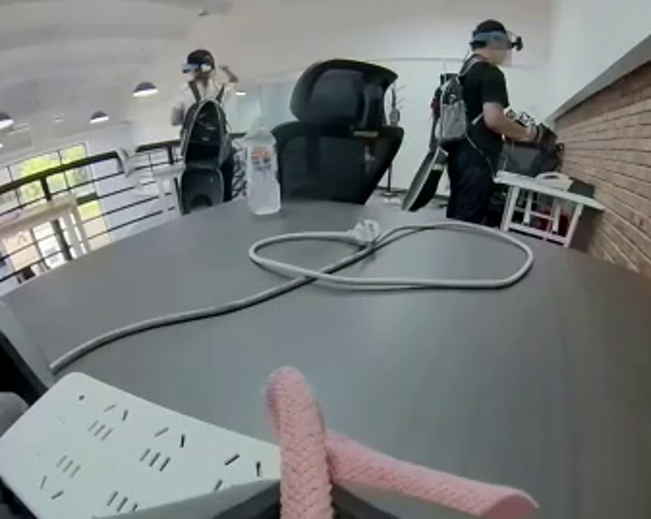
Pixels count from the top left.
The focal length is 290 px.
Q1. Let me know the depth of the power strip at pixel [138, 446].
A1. Roughly 10.4 centimeters from the viewpoint.

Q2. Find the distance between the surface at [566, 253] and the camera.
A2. Approximately 46.9 centimeters.

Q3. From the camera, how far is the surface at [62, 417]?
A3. Close to 11.4 centimeters.

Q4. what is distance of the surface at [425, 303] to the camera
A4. 28.8 centimeters from the camera.

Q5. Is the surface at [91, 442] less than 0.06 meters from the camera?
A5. no

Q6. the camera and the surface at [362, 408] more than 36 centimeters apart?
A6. no

